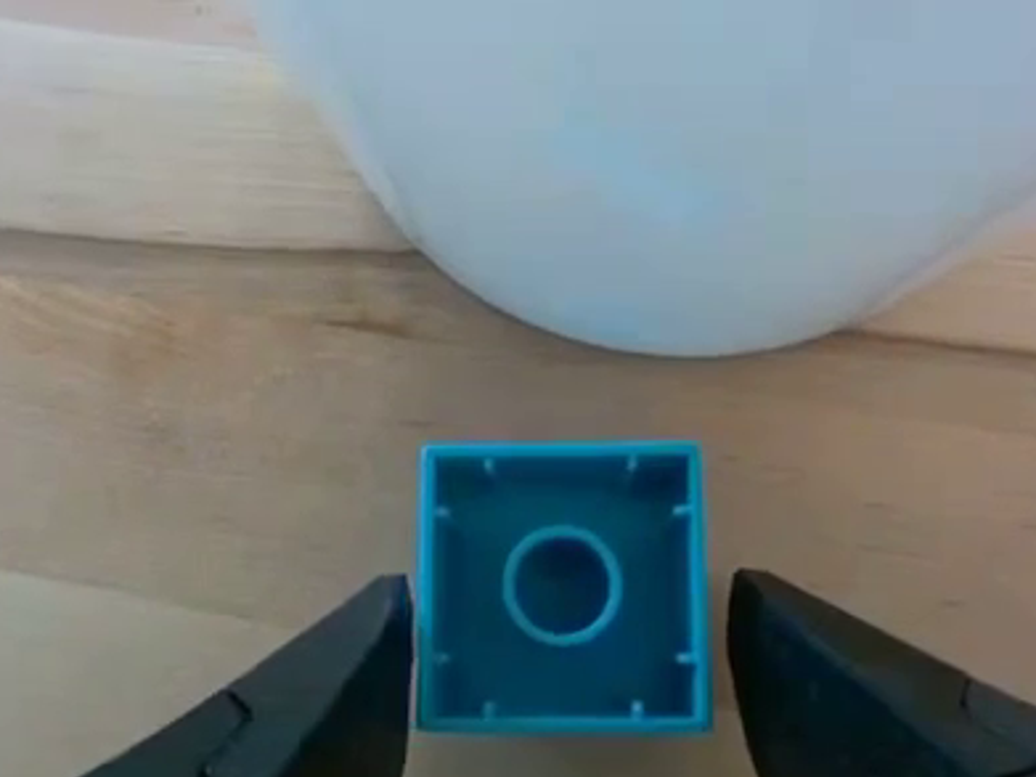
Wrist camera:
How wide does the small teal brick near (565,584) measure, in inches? roughly 1.2in
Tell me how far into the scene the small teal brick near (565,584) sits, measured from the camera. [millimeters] roughly 97mm
